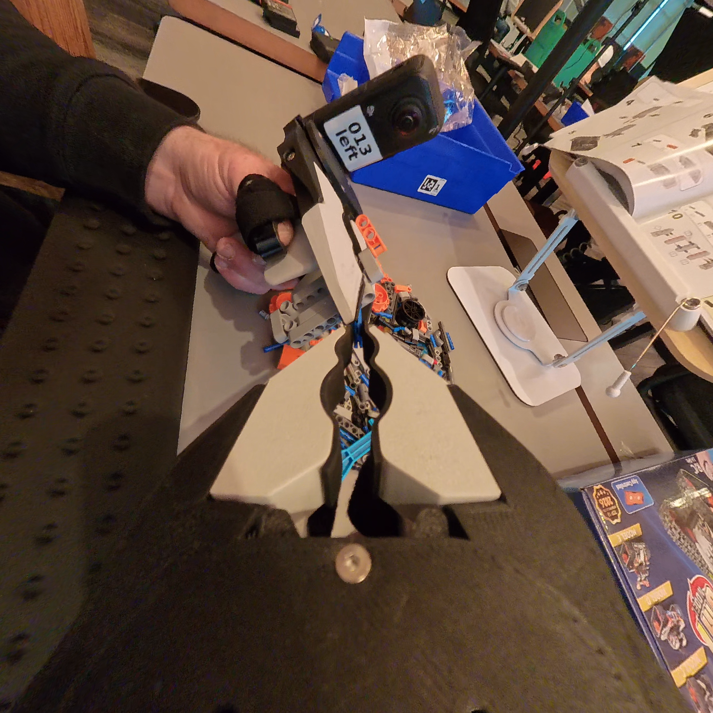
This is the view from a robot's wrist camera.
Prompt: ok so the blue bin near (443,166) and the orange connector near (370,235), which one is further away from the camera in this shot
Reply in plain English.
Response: The blue bin lies farther out.

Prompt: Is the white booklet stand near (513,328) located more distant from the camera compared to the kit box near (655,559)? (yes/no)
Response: yes

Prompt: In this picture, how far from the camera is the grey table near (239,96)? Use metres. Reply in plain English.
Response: Looks like 0.435 meters.

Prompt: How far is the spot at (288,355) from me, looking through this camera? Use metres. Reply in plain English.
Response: It's 0.259 meters away.

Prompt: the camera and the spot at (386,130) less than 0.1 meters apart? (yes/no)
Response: no

